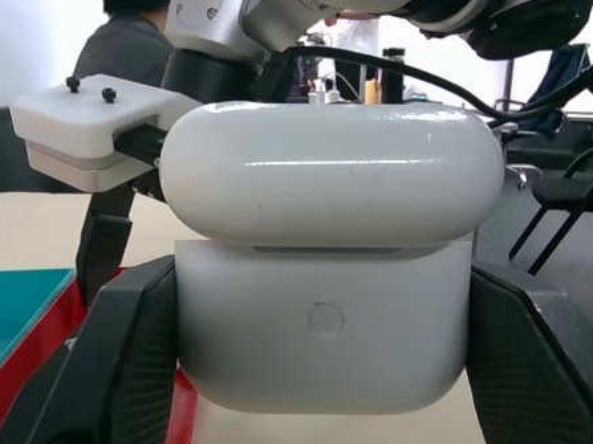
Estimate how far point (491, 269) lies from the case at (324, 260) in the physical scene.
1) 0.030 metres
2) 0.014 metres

1

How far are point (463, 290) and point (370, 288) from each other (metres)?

0.016 metres

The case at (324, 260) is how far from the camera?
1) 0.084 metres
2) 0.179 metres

1

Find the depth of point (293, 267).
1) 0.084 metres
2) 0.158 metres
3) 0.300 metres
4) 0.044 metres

1

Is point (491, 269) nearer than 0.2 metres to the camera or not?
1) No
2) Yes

2

